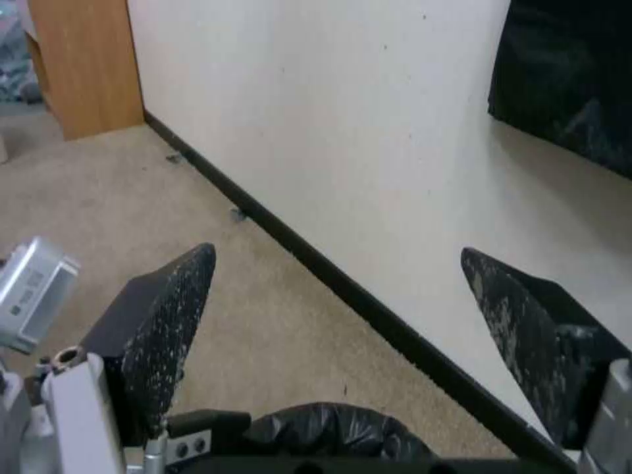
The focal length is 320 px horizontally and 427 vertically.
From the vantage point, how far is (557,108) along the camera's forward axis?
0.339 meters

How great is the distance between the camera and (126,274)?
0.767 m

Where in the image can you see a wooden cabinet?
(86, 66)

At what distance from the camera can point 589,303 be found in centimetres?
41.7
